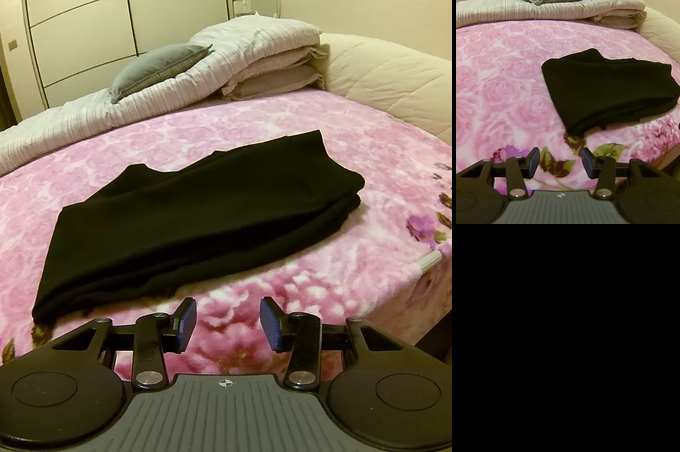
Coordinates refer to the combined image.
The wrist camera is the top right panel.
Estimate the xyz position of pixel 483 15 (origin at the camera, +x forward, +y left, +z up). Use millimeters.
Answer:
(516, 415, 487)

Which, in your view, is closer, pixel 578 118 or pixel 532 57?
pixel 578 118

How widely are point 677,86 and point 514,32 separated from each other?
638 mm

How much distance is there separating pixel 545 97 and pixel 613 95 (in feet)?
0.46

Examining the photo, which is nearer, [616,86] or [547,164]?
[547,164]

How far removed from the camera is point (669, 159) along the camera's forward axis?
320 millimetres

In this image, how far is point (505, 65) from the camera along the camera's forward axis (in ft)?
1.14

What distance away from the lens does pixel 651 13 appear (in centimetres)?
81.0

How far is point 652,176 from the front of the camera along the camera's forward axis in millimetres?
68

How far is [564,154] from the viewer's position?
0.21 m

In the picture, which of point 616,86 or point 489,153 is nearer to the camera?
point 489,153

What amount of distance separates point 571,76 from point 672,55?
33.84 inches

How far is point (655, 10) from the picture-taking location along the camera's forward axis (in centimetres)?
83.0

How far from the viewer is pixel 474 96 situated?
9.93 inches

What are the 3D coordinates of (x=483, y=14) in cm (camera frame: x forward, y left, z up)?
(51.5, 41.4, 49.0)

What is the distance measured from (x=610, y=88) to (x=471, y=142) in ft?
0.96

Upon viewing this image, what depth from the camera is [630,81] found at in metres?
0.35
